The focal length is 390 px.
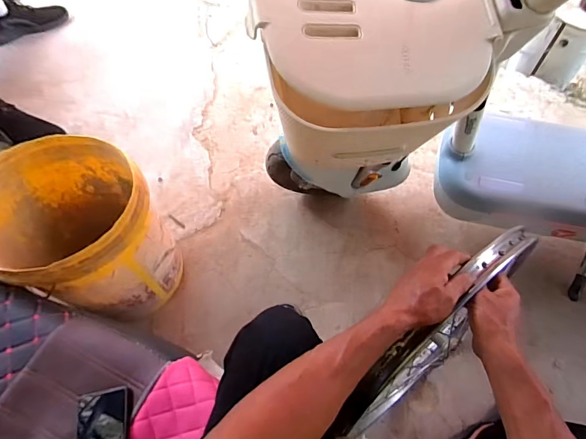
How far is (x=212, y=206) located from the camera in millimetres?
1190

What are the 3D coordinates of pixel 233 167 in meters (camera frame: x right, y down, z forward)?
(-0.172, -0.158, 1.253)

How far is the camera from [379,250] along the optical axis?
3.413ft

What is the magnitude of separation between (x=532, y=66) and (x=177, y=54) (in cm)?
133.8

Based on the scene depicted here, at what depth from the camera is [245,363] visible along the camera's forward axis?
0.52 m

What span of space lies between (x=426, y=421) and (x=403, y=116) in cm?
69.2

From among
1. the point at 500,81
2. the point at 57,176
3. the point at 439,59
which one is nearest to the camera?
the point at 439,59

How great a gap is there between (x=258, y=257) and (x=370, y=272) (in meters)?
0.30

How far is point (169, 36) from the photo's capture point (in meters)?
1.61

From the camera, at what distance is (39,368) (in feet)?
2.22

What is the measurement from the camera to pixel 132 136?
133.7cm

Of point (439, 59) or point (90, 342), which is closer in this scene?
point (439, 59)

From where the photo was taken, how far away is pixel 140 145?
51.92 inches

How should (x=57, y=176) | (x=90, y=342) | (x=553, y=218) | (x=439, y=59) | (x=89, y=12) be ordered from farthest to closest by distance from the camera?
(x=89, y=12) → (x=57, y=176) → (x=553, y=218) → (x=90, y=342) → (x=439, y=59)

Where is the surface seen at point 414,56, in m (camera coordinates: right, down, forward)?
(0.157, -0.207, 0.487)

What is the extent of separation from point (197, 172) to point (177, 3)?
2.849ft

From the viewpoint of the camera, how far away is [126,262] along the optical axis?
829 millimetres

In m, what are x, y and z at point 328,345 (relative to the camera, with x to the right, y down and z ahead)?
(0.044, 0.147, 0.447)

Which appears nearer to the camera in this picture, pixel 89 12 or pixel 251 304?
pixel 251 304

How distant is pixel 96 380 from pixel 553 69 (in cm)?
166.8

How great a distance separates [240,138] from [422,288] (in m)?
0.97

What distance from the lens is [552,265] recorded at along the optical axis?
97.2 cm

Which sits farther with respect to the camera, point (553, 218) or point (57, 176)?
point (57, 176)
